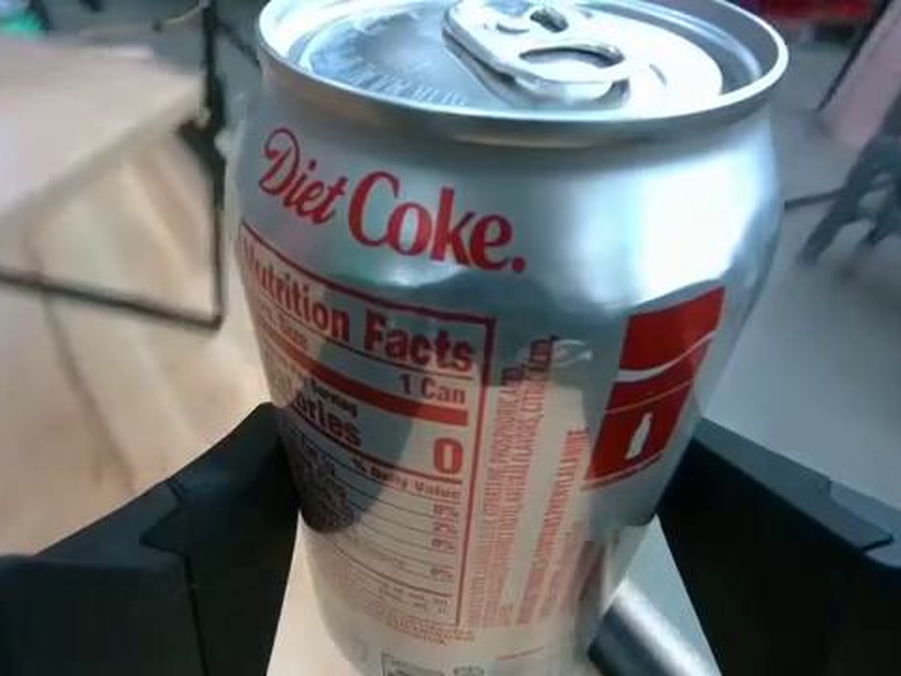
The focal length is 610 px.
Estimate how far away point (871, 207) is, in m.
2.390
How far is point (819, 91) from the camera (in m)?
4.242
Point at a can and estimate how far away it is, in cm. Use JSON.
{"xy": [503, 179], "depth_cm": 5.1}
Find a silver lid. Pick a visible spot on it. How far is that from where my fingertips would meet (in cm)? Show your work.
Where the fingertips would meet: at (494, 435), depth ≈ 10.9 cm
Silver lid: at (507, 72), depth ≈ 5.6 cm
Forward = object depth - fingertip depth = 5.6 - 10.9 = -5.3 cm
Right of the fingertips ≈ -0.4 cm
Down from the fingertips ≈ -4.3 cm
Distance = sqrt(forward^2 + right^2 + down^2) = sqrt((-5.3)^2 + (-0.4)^2 + (-4.3)^2) = 6.8 cm
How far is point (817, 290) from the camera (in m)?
2.234
